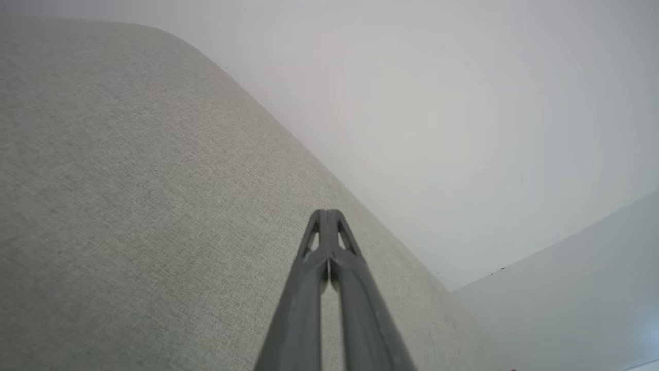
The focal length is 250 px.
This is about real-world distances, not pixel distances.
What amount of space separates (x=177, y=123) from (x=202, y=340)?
0.211 m

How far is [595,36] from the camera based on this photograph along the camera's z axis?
48.5cm

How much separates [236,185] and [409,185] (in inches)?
20.73

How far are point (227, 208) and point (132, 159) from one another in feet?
0.287

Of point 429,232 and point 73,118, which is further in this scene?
point 429,232

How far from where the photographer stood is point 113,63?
0.271 m

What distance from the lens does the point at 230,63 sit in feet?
1.936

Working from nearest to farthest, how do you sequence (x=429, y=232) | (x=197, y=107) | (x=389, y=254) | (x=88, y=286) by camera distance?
(x=88, y=286)
(x=197, y=107)
(x=389, y=254)
(x=429, y=232)

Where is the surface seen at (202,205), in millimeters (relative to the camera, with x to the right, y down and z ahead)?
(-112, 26, 227)

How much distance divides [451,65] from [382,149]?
236 millimetres

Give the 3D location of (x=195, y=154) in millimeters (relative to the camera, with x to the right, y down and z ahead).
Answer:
(-135, -22, 259)

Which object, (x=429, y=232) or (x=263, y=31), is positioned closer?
(x=263, y=31)

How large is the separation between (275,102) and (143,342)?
0.551 meters

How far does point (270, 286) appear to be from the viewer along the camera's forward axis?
0.736 feet

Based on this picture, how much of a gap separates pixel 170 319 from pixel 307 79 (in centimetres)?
53.5

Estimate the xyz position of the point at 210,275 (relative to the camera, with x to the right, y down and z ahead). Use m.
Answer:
(-0.090, 0.077, 0.195)

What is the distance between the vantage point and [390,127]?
0.622m

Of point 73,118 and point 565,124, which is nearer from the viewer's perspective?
point 73,118

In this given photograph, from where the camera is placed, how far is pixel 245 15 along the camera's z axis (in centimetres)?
54.3

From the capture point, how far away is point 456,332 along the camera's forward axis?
41.9 cm

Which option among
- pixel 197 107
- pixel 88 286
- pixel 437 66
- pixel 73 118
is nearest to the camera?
pixel 88 286

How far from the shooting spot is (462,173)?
2.159 ft

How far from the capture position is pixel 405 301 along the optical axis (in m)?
0.357
